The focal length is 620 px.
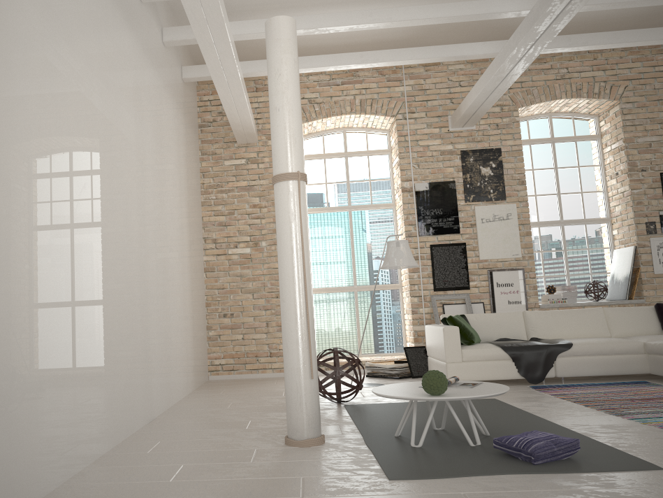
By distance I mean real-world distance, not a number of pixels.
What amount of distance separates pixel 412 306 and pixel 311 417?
5.06 m

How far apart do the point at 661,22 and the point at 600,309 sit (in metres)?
4.52

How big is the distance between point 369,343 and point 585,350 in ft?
11.3

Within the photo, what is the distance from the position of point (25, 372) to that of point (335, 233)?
716 centimetres

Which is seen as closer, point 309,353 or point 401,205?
point 309,353

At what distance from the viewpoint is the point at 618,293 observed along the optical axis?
31.5ft

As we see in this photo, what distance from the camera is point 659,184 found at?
953 cm

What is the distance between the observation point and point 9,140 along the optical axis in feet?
9.84

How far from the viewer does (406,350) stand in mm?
8356

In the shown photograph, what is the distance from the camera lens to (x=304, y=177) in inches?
179

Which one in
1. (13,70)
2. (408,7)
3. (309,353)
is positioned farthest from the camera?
(408,7)

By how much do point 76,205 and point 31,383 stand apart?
4.20ft

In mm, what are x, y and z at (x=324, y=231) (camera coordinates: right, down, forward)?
(-119, -274, 9965)

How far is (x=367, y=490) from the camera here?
3.22 metres

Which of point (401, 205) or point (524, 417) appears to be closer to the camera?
point (524, 417)

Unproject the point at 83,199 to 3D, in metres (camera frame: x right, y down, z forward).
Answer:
(-1.68, -0.33, 4.06)

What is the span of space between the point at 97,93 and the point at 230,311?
16.6ft

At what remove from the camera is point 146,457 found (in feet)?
13.4

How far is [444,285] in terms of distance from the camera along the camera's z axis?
9.24 metres

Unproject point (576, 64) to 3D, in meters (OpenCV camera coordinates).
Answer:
(3.58, -2.72, 9.67)

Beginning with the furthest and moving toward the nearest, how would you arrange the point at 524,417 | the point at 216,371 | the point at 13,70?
the point at 216,371 > the point at 524,417 > the point at 13,70

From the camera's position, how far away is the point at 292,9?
7.97 meters

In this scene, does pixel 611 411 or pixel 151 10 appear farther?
pixel 151 10
